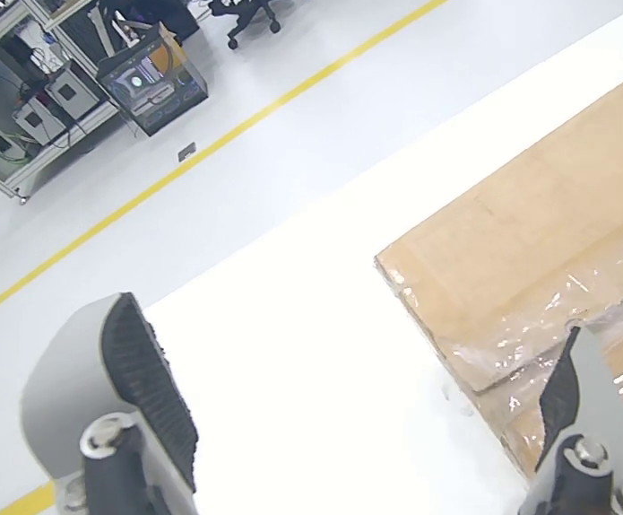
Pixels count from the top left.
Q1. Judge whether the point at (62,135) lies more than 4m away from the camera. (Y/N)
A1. N

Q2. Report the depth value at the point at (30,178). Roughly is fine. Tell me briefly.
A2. Close to 3.5m.

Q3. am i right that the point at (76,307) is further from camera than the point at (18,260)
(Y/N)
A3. N

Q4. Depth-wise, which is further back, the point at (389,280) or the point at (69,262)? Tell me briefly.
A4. The point at (69,262) sits farther back.

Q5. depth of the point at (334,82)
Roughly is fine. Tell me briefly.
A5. Approximately 2.2m.

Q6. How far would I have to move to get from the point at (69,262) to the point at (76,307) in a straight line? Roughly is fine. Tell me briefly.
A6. approx 0.4m

